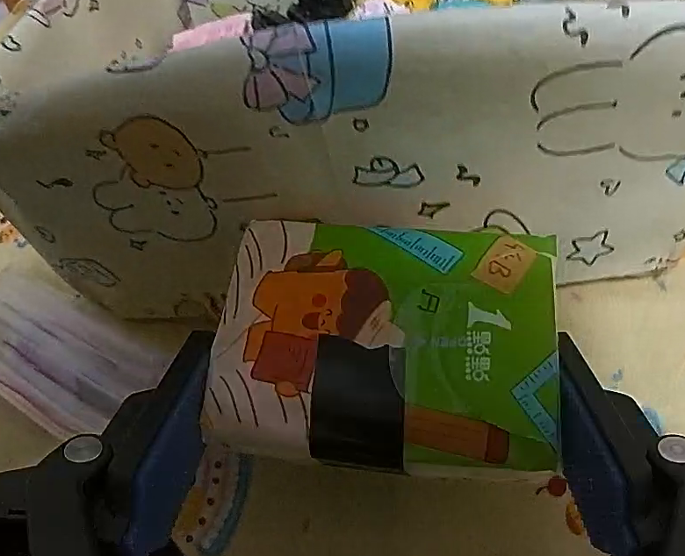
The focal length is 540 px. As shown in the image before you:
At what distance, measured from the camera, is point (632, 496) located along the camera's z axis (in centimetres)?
6.8

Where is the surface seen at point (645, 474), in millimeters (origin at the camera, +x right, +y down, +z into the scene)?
(46, 32, 71)

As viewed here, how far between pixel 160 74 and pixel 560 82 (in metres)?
0.076

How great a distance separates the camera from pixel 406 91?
0.095 m

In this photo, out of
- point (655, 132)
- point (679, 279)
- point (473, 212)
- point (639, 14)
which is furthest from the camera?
point (679, 279)

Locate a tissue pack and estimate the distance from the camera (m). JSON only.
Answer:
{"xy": [392, 346], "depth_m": 0.103}

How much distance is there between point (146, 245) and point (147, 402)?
0.055m

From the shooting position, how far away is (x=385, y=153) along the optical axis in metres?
0.109

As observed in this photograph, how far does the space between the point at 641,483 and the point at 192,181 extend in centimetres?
10.5

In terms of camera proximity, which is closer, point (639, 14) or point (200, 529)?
point (639, 14)

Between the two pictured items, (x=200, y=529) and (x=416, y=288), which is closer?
(x=416, y=288)

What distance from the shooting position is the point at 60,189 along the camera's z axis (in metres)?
0.116

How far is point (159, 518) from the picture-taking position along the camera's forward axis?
79 millimetres

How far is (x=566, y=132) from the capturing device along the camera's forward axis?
103 millimetres

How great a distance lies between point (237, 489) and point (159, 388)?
6.4cm

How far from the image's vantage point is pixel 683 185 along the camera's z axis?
0.116 metres

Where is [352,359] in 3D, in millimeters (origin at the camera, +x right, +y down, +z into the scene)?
(2, 16, 103)

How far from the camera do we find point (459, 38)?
0.085m
